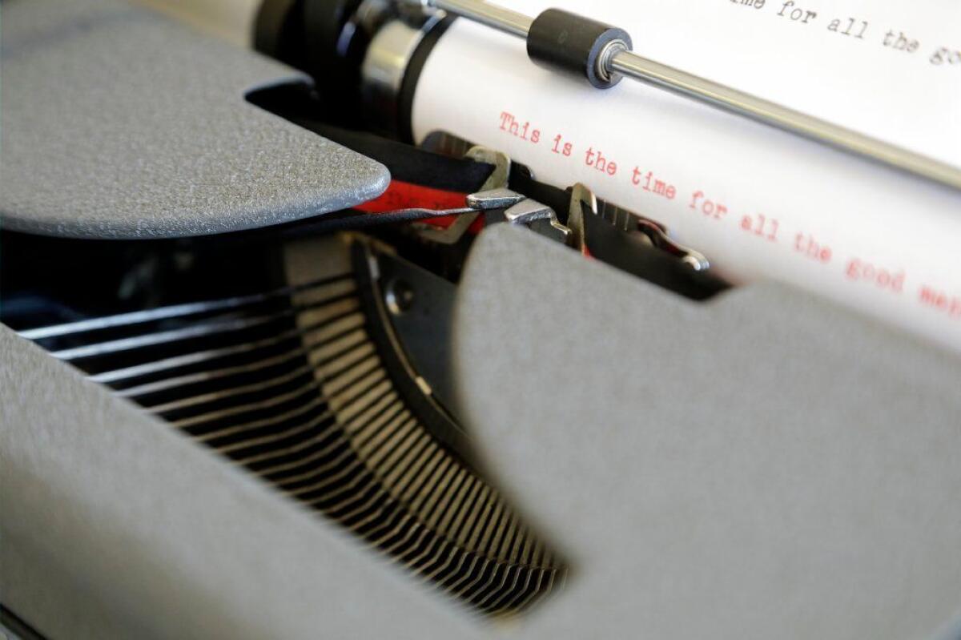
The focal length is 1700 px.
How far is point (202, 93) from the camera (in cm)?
34.6
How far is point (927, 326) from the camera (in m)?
0.287
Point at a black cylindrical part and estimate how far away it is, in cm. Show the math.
Pixel: (572, 44)
Edges: (530, 30), (629, 48)
Size in the image = √((629 − 530)² + (48 − 30)²) = 101 px
Real size ≈ 1.9 cm
Depth = focal length × real size / size in the image = 1700 × 1.9 / 101 = 32.0 cm
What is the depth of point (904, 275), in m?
0.287
